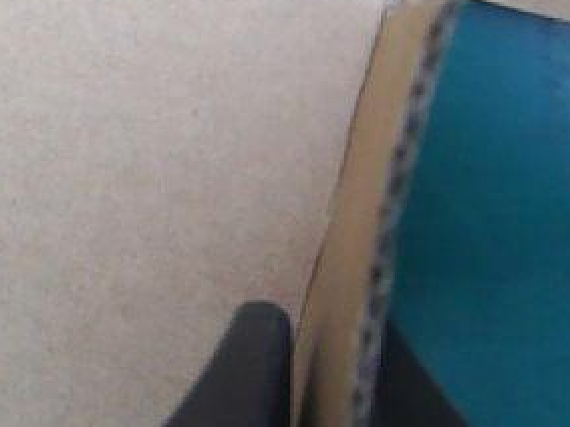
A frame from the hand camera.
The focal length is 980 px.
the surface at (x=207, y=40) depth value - 6.2 inches
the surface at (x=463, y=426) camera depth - 3.6 inches
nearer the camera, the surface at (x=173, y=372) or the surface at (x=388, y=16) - the surface at (x=388, y=16)
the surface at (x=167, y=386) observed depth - 6.9 inches
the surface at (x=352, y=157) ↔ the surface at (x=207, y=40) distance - 1.2 inches
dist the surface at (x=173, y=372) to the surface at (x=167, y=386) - 0.1 inches
